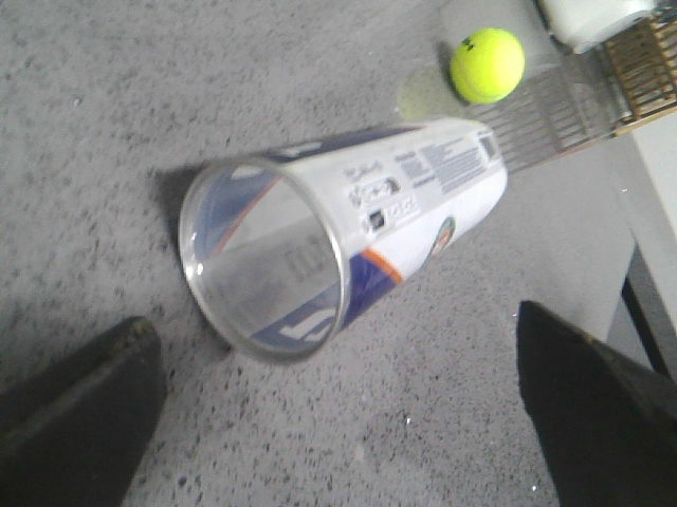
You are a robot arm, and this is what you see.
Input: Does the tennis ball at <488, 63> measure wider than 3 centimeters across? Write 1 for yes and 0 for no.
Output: 1
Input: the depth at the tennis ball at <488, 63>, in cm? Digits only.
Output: 46.4
